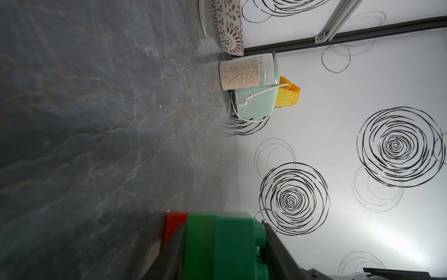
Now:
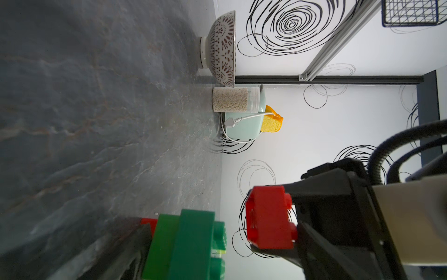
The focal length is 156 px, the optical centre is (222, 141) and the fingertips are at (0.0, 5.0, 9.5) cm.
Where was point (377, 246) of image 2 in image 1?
out of view
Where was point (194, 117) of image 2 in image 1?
[201, 95]
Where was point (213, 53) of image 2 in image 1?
[215, 14]
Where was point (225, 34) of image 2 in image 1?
out of view
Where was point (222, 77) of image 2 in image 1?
[228, 43]
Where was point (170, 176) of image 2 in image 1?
[179, 165]
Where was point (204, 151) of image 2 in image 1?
[216, 134]
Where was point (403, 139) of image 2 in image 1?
out of view
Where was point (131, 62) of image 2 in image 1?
[97, 10]
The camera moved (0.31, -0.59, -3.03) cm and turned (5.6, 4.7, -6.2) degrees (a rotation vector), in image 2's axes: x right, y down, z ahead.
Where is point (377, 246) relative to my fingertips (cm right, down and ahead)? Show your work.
Match in image 1: out of view, so can't triangulate
Estimated depth ≈ 11.2 cm
Right of the camera ≈ 11.2 cm
Down from the camera ≈ 7.1 cm
Offset = (right, down, depth) − fingertips = (11.2, 7.1, 11.2) − (0.0, 5.0, 9.5) = (11.2, 2.1, 1.7) cm
Would closing now pinch that exact spot? no
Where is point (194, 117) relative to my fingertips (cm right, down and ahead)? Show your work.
Match in image 1: (201, 95)
Lens distortion: small
With the camera's turn undone = (201, 95) rotated by (-5.6, -4.7, 6.2) degrees = (193, 108)
Parallax in y = 108 − 117 = -9 px, too small to triangulate
Estimated depth ≈ 25.3 cm
Right of the camera ≈ -4.4 cm
Down from the camera ≈ -3.6 cm
Offset = (right, down, depth) − fingertips = (-4.4, -3.6, 25.3) − (0.0, 5.0, 9.5) = (-4.4, -8.6, 15.8) cm
Would closing now pinch that exact spot? no
